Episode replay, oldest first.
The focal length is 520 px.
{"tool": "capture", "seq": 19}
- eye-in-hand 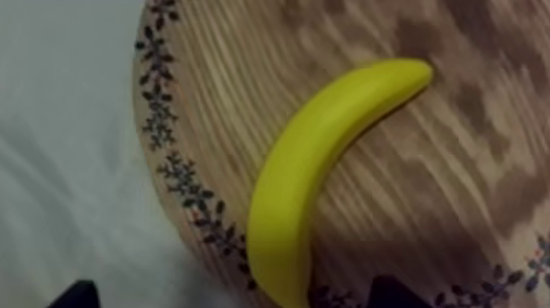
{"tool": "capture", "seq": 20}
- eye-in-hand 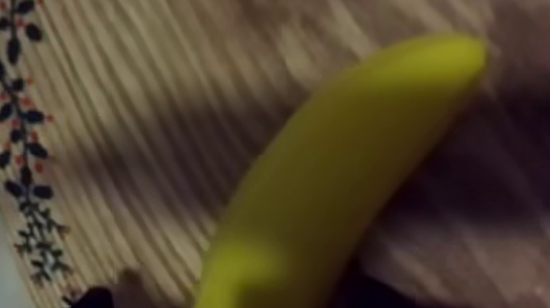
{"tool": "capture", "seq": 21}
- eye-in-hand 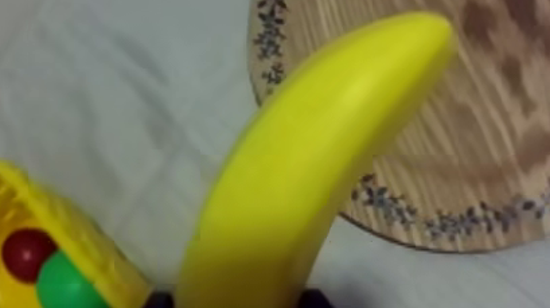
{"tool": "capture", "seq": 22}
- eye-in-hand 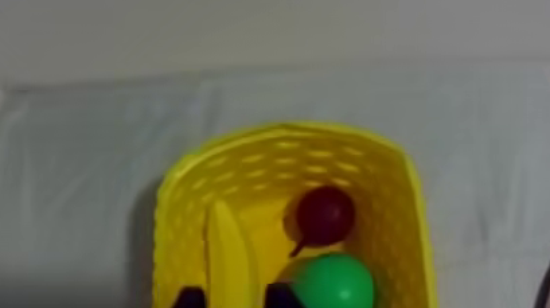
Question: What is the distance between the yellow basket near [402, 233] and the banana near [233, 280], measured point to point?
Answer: 14.4cm

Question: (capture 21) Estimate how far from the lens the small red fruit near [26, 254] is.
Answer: 36.5cm

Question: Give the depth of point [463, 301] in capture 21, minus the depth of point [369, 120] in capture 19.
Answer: 5.7cm

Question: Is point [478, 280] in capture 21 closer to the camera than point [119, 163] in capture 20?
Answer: no

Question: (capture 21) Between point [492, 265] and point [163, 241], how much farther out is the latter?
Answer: 6.3cm

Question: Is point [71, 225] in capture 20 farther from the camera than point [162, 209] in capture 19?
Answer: no

